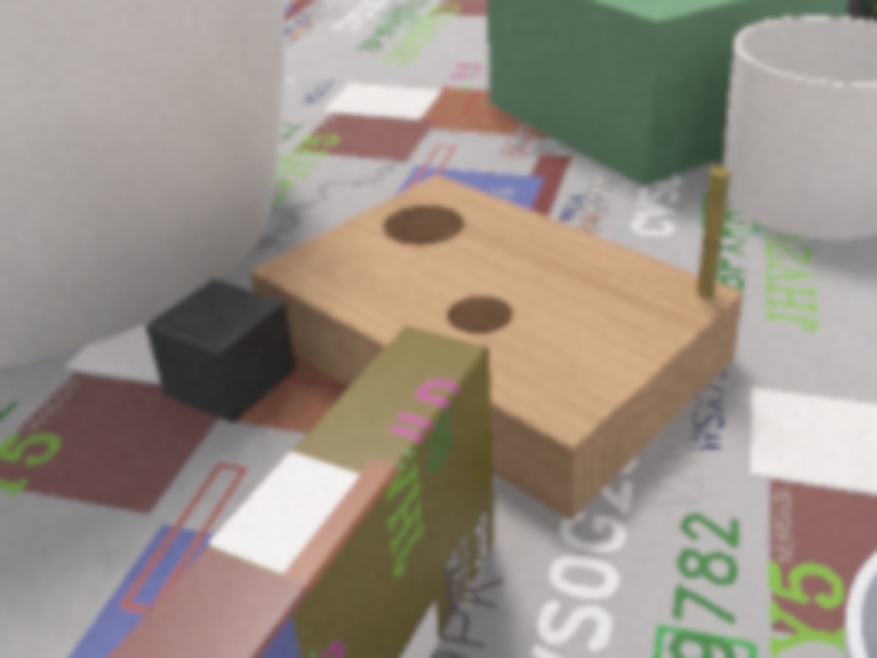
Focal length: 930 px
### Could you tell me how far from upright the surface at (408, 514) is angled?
0°

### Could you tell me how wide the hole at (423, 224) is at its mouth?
2.8 cm

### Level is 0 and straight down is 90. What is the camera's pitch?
36°

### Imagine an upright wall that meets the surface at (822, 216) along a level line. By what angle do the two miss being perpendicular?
86°

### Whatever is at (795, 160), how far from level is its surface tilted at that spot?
88°

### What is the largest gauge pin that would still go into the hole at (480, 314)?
2.0 cm

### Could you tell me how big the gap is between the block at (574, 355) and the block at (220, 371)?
0.6 cm

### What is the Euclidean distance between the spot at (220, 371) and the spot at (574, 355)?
9.7 cm

